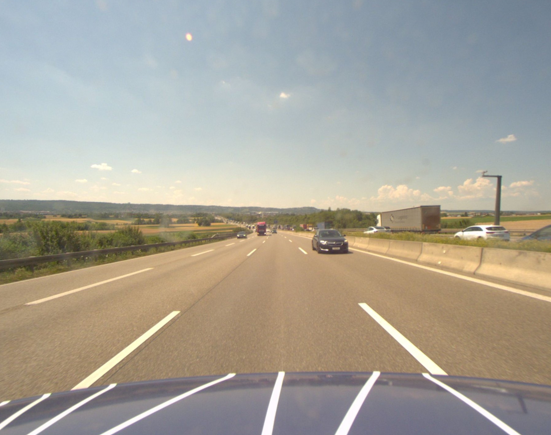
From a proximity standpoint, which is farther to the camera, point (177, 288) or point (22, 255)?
point (22, 255)

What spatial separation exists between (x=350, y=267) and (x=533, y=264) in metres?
5.77

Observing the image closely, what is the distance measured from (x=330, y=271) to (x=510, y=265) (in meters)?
5.30

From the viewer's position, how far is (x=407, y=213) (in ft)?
128

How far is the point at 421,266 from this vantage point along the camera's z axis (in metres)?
10.7

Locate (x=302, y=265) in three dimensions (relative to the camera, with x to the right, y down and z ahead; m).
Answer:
(1.19, 2.13, 12.14)

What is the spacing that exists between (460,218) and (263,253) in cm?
3923

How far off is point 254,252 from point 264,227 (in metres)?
59.3

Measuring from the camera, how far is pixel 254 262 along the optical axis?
14376 millimetres

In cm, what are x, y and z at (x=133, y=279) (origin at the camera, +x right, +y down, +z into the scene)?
(-516, 230, 1028)

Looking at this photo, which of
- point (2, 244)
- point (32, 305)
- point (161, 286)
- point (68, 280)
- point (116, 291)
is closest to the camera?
point (32, 305)

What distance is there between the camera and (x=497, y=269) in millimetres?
7416

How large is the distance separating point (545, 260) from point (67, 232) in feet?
75.3

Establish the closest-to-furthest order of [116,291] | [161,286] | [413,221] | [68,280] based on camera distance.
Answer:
[116,291], [161,286], [68,280], [413,221]

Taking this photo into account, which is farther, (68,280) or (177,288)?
(68,280)

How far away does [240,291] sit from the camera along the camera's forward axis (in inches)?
298

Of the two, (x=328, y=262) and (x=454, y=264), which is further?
(x=328, y=262)

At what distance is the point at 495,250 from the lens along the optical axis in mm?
8873

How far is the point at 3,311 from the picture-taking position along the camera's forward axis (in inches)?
258

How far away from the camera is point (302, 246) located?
24241 mm

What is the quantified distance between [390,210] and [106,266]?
40960mm

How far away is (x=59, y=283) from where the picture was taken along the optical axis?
1017cm

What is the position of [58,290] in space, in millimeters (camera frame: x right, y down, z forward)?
(-6826, 2314, 8911)
